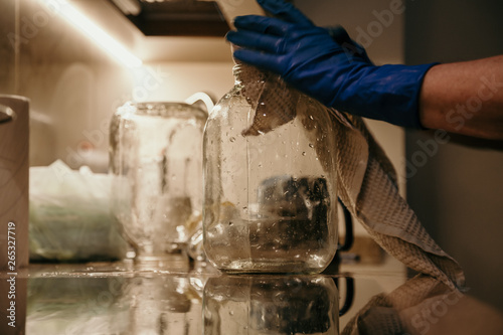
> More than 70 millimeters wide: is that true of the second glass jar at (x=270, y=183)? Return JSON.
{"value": true}
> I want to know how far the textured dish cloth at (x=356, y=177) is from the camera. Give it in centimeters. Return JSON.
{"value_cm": 97.3}
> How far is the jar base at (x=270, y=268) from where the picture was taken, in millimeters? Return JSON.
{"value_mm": 908}
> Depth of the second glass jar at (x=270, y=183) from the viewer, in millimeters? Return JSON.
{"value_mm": 930}
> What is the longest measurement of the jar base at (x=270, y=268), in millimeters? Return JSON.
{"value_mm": 119}
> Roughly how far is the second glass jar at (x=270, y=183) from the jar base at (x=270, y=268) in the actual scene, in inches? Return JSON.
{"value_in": 3.8}
